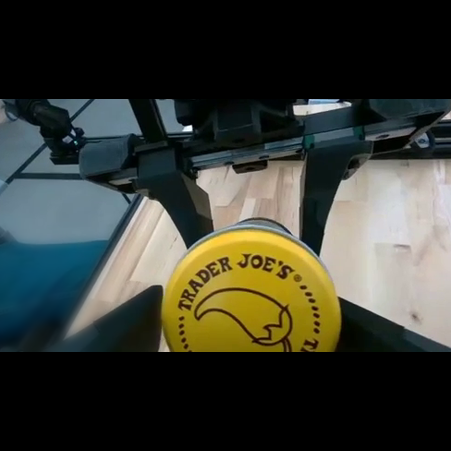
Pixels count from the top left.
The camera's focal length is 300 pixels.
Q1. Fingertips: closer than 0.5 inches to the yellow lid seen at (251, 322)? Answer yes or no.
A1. No

